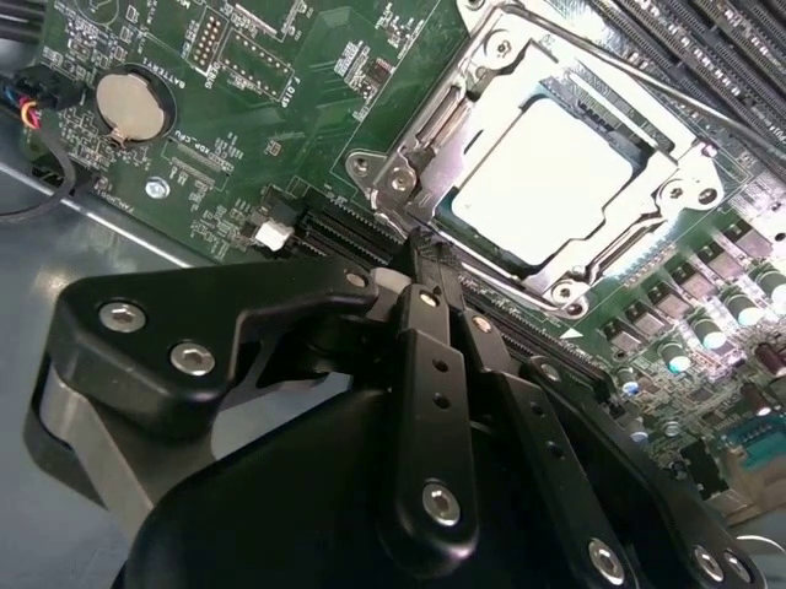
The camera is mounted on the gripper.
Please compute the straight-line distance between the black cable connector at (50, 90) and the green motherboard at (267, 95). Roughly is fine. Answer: 2 inches
